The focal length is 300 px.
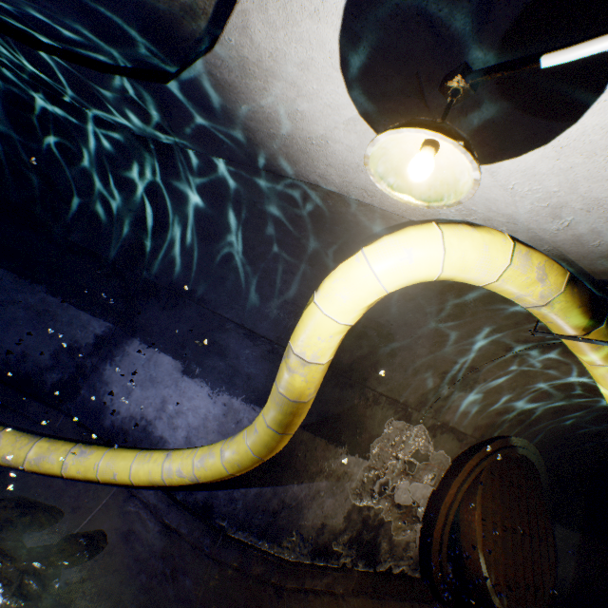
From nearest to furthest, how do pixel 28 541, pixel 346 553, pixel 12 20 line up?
pixel 12 20, pixel 28 541, pixel 346 553

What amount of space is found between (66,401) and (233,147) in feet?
16.1

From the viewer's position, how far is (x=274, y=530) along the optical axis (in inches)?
161

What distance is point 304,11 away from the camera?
4.58 feet

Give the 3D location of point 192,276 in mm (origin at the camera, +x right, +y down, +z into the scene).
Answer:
(-1758, -427, 4789)

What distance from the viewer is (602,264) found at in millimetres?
2057

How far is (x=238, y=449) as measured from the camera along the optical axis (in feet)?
11.0

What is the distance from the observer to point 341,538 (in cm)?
440

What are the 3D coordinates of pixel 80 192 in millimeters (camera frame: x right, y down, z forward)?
(-3576, -1784, 4859)

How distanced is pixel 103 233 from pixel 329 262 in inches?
156

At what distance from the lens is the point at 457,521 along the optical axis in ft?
22.6

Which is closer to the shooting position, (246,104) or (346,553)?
(246,104)

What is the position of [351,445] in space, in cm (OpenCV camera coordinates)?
(68, 200, 432)

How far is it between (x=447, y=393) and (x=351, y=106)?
4.28 metres

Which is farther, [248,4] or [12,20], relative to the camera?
[12,20]

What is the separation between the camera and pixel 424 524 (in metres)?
4.97

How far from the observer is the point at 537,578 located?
17.1ft

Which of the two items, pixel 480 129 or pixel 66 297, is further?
pixel 66 297

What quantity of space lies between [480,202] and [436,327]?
6.79ft

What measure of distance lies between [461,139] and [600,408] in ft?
20.3

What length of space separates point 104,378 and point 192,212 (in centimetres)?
309

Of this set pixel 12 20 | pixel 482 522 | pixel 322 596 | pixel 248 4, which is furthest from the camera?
pixel 482 522

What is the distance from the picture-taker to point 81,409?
16.1 ft
